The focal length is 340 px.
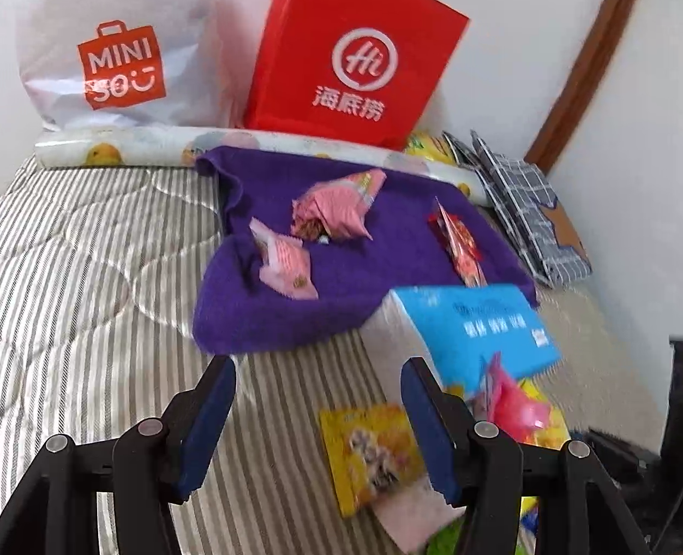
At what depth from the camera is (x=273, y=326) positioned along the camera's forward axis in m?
0.208

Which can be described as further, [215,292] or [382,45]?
[382,45]

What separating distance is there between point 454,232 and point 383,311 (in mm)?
169

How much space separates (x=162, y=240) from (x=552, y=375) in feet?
1.376

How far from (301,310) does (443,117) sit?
1.824ft

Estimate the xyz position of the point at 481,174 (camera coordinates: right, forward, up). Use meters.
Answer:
(0.247, 0.530, 0.178)

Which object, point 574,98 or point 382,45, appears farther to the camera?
point 574,98

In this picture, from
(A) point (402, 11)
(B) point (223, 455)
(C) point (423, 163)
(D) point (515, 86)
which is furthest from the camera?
(D) point (515, 86)

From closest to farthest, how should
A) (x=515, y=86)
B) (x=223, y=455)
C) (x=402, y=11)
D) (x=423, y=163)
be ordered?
(x=223, y=455) < (x=402, y=11) < (x=423, y=163) < (x=515, y=86)

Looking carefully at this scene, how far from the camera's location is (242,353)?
0.213m

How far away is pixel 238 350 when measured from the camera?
0.683 feet

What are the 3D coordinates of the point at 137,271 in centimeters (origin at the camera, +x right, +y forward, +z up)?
(-15.6, 22.4, 0.5)

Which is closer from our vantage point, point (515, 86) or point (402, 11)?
point (402, 11)

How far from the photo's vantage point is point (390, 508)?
156 mm

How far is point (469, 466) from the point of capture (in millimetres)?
67

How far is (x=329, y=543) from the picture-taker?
14.5cm

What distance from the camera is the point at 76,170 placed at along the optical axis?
264mm

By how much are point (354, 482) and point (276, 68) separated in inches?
16.05

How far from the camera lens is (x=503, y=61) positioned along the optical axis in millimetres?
516

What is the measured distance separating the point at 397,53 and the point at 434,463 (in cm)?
43.8

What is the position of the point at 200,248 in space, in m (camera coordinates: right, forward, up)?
(-0.118, 0.264, 0.025)

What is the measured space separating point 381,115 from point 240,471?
0.437 metres

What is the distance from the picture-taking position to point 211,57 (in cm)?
28.1
